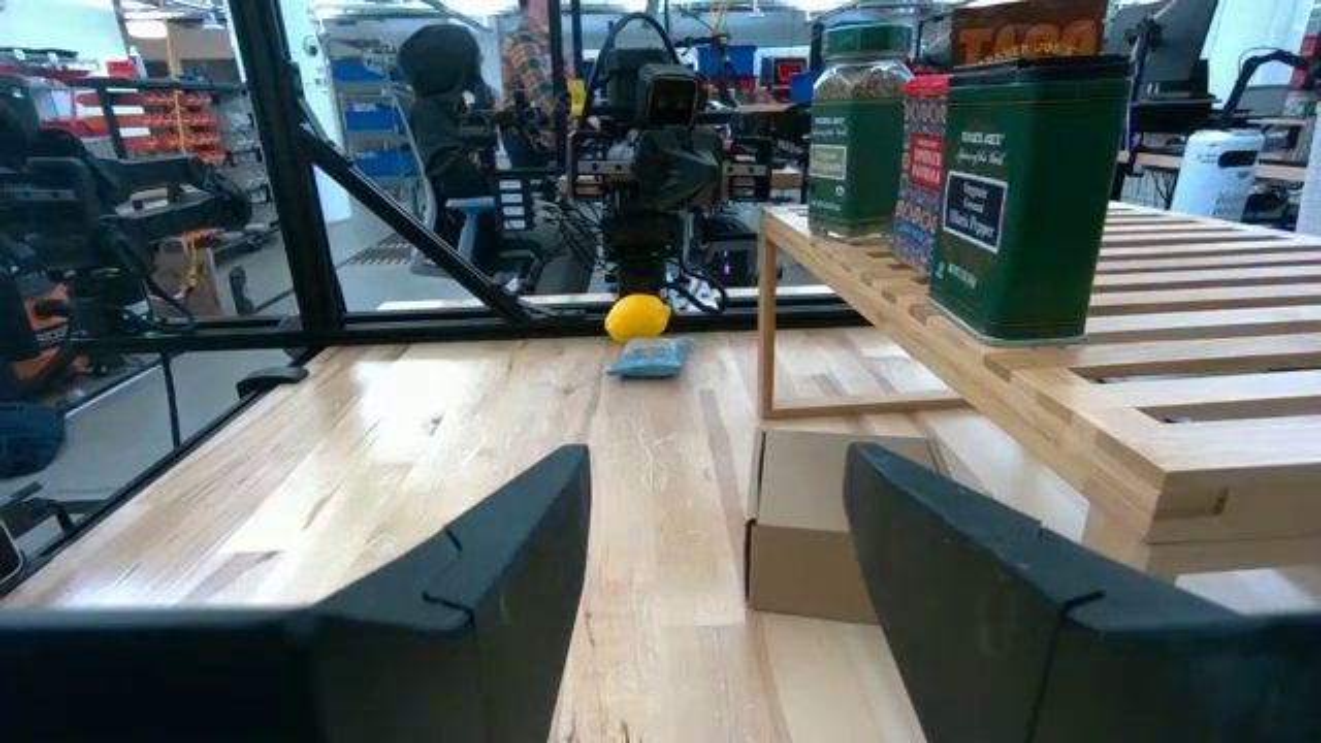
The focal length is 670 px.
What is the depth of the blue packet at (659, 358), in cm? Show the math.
Actual span ≈ 6.6 cm
Edge pixels: (618, 358), (686, 358)
Span in the image = 686 − 618 = 68 px
Depth = focal length × actual span / span in the image = 670 × 6.6 / 68 = 65.0 cm
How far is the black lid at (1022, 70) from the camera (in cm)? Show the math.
Actual span ≈ 5.1 cm
Edge pixels: (954, 73), (1127, 66)
Span in the image = √((1127 − 954)² + (73 − 66)²) = 173 px
Depth = focal length × actual span / span in the image = 670 × 5.1 / 173 = 19.8 cm
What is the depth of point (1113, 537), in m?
0.15
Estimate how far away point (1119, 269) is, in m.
0.29
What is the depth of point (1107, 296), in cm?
25.3
